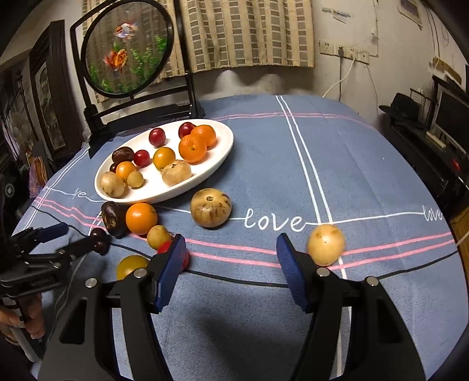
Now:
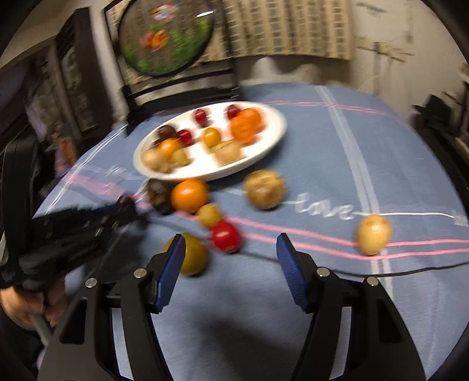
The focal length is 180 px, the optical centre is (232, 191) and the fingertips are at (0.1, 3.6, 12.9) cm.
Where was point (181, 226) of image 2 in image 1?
[132, 248]
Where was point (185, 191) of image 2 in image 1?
[135, 214]
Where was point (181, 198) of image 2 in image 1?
[132, 221]
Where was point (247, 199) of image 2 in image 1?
[193, 218]
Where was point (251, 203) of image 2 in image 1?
[197, 222]
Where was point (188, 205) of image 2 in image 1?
[138, 228]
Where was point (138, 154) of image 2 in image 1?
[97, 178]
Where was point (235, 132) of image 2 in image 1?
[184, 152]
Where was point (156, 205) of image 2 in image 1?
[110, 228]
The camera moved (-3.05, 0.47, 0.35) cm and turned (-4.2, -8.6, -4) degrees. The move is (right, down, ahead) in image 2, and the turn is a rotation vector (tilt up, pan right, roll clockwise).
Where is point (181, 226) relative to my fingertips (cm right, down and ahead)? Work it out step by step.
Match in image 1: (132, 248)
Lens distortion: too large to triangulate
Depth by eye ~ 19.8 cm
Right of the camera ~ -5.8 cm
Down from the camera ~ 4.0 cm
Offset = (right, down, depth) - fingertips = (-5.8, 4.0, 19.8) - (0.1, 3.6, 12.9) = (-5.9, 0.4, 6.9) cm
Between the fingers? no
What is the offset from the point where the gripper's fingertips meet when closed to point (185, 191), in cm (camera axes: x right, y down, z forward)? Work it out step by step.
Match in image 1: (135, 214)
Lens distortion: too large to triangulate
Depth by eye ~ 19.0 cm
Right of the camera = (x - centre x) * depth / focal length = (185 - 232) * 19.0 / 180 = -5.0 cm
Down from the camera = (y - centre y) * depth / focal length = (191 - 191) * 19.0 / 180 = 0.0 cm
Offset = (right, down, depth) - fingertips = (-5.0, 0.0, 19.0) - (0.1, 3.6, 12.9) = (-5.1, -3.6, 6.1) cm
Between the fingers? no
